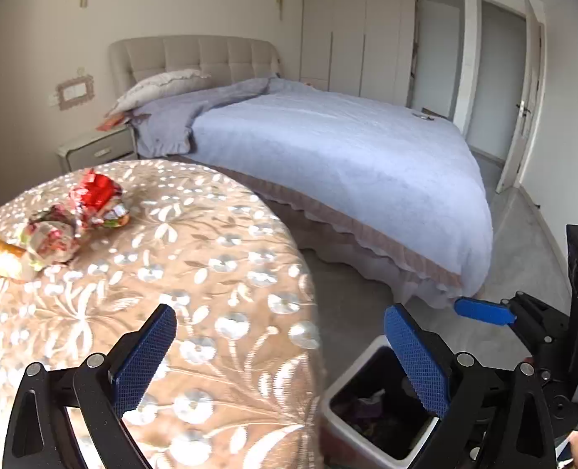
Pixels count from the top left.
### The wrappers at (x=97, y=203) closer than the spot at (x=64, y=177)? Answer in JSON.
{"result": true}

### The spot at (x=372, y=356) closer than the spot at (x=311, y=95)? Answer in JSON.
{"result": true}

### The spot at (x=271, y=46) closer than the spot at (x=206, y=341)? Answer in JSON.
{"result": false}

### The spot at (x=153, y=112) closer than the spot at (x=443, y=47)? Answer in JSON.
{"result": true}

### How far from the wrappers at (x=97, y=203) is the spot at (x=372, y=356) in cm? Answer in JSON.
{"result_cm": 50.1}

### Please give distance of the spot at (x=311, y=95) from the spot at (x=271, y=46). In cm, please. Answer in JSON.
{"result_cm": 127.3}

